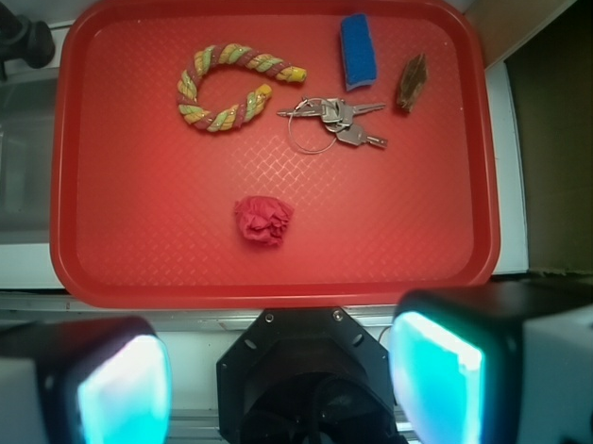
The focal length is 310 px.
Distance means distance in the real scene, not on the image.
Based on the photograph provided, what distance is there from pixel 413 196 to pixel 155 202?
0.24 meters

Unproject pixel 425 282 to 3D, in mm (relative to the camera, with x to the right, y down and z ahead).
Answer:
(121, 57, 294)

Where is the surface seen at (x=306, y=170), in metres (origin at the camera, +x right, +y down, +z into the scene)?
(0.009, -0.048, 0.293)

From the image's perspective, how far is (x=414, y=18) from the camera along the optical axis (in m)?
0.31

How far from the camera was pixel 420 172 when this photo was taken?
0.987 ft

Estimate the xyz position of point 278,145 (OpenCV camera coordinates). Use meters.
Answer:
(-0.017, -0.072, 0.293)

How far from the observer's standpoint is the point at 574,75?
24.3cm

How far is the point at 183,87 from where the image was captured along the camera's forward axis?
277 millimetres

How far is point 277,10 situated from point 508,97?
10.08 inches

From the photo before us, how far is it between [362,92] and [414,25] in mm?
97

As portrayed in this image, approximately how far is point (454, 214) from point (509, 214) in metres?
0.06

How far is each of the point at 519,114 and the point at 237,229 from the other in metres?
0.31

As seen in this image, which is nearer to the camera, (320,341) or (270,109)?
(320,341)

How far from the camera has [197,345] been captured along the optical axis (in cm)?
28.0

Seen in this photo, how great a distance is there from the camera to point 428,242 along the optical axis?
0.974ft

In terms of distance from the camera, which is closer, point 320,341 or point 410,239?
point 320,341

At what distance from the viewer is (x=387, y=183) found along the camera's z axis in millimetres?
298

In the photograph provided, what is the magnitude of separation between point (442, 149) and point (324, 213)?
133mm

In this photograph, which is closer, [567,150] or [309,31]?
[567,150]

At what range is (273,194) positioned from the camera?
289 mm

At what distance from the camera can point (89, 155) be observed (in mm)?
282
